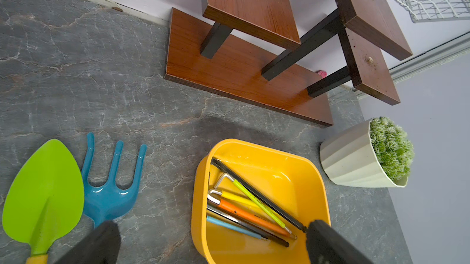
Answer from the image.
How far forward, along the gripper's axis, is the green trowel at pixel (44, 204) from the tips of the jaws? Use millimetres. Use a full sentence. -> Only counting the approach direction, the green trowel at pixel (44, 204) is forward of the fingertip plane by 93 millimetres.
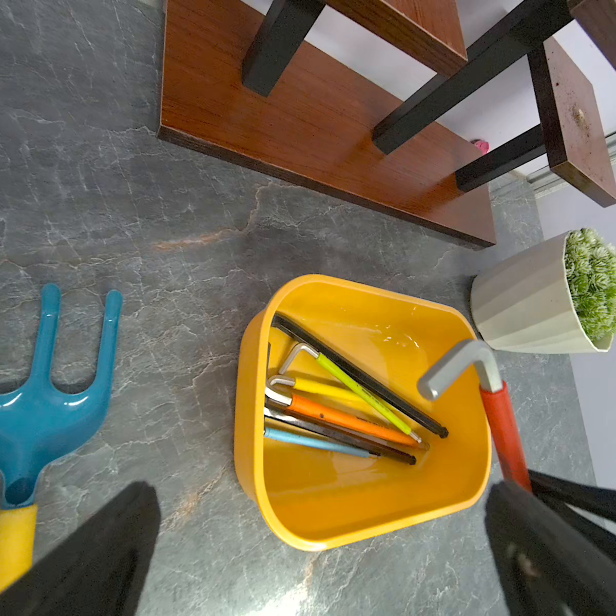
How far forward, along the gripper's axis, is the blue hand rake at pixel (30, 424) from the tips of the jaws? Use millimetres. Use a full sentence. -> Only counting the approach direction, the blue hand rake at pixel (30, 424) is forward of the fingertip plane by 77 millimetres.
